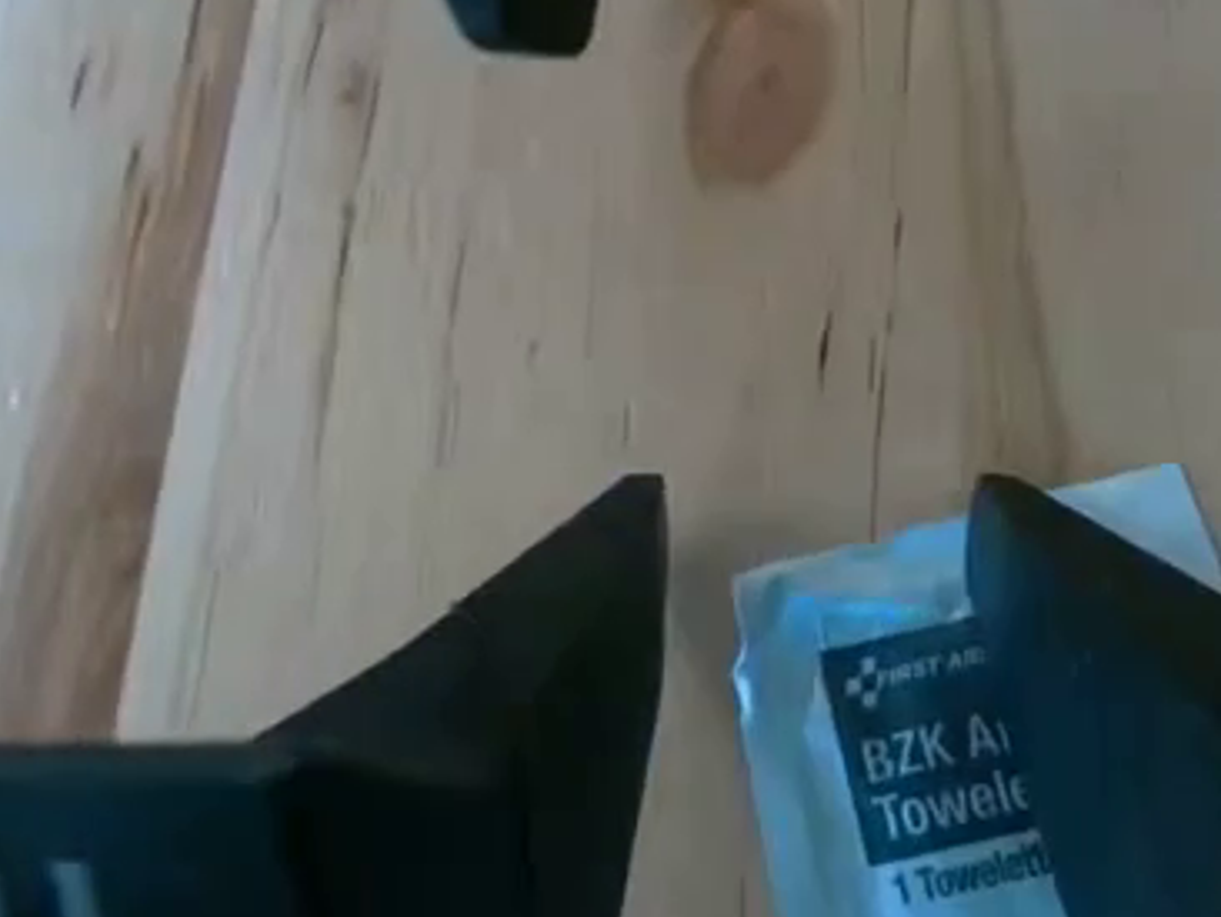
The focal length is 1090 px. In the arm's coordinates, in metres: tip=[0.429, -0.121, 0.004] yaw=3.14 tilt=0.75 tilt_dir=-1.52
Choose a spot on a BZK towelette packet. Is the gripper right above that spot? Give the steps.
BZK towelette packet: pixel (1005, 711)
Where the gripper would land: (842, 541)
Gap right in the image ≈ 0.014 m
Gap up in the image ≈ -0.017 m
Image right, in the arm's axes = (cos(yaw), sin(yaw)) = (cos(3.14), sin(3.14)) = (-1.000, 0.002)
Image up, in the arm's axes = (-sin(yaw), cos(yaw)) = (-0.002, -1.000)
Move = gap right * image right + gap up * image up = 0.014 * (-1.000, 0.002) + (-0.017) * (-0.002, -1.000) = (-0.014, 0.017) m
New position = tip + move = (0.429, -0.121) + (-0.014, 0.017) = (0.415, -0.104) m
Distance to move = sqrt((-0.014)^2 + 0.017^2) = 0.022 m
Lined up (within 0.02 m)? 0.022 >= 0.02, so no
